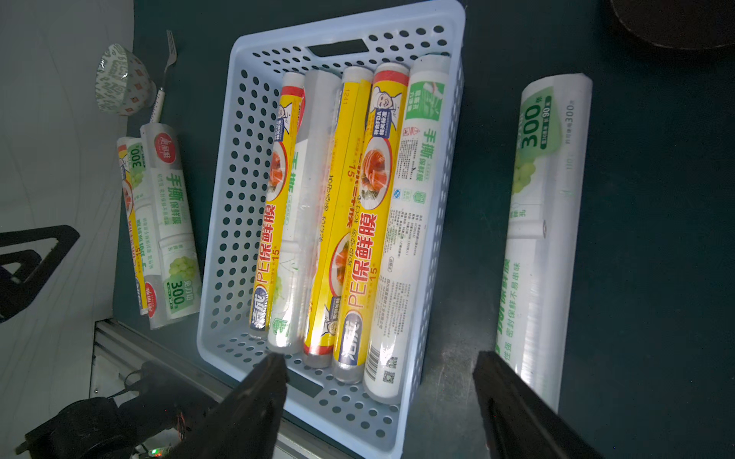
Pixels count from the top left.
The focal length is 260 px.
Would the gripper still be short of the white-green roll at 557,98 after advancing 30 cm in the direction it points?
no
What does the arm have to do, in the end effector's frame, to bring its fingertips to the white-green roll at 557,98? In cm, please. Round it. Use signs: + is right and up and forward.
[+13, +8, +15]
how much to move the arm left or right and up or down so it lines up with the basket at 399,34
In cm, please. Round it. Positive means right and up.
[+2, +13]
